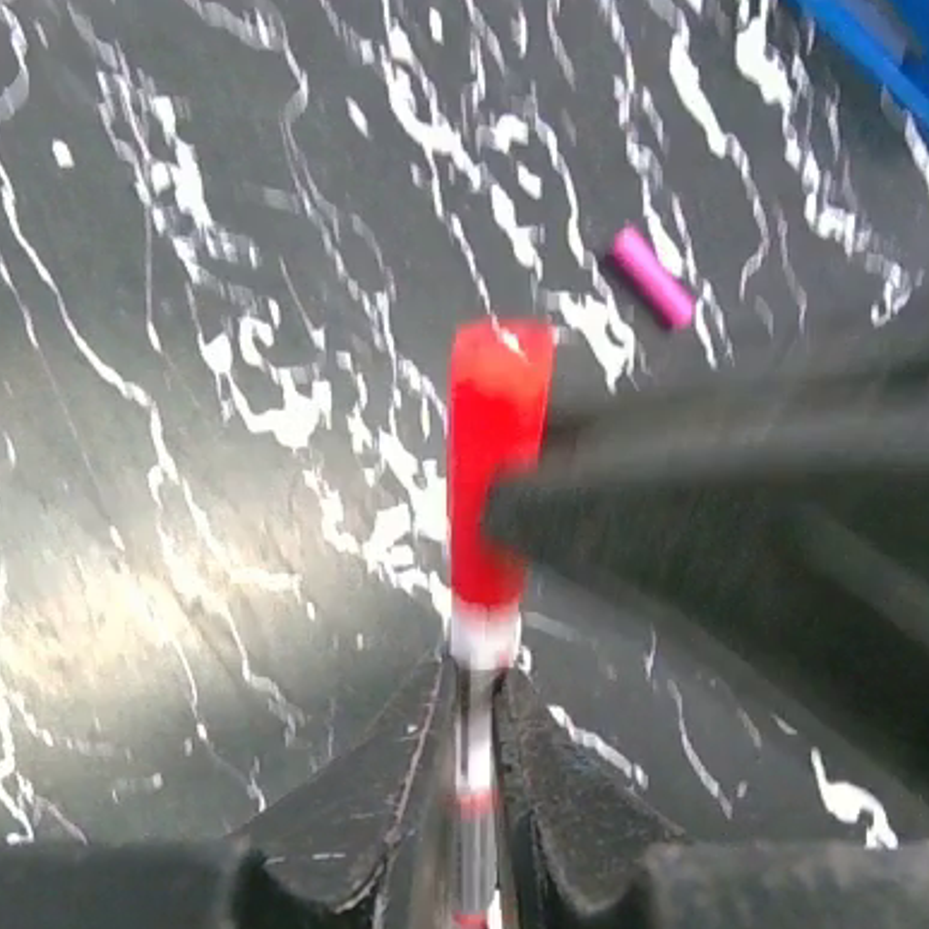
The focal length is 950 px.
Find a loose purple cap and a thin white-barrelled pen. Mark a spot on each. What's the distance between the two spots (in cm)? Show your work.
Loose purple cap: pixel (651, 277), depth: about 36.6 cm
Thin white-barrelled pen: pixel (474, 781), depth: about 14.3 cm
Gap across the image: about 16.0 cm
Depth gap = 36.6 - 14.3 = 22.3 cm
Distance = sqrt(gap across the image^2 + depth gap^2) = sqrt(16.0^2 + 22.3^2) = 27.4 cm
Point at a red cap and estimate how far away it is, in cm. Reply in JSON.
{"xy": [500, 445], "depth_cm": 11.3}
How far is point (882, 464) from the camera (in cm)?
9.9
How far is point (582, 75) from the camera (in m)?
0.384
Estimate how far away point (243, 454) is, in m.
0.285
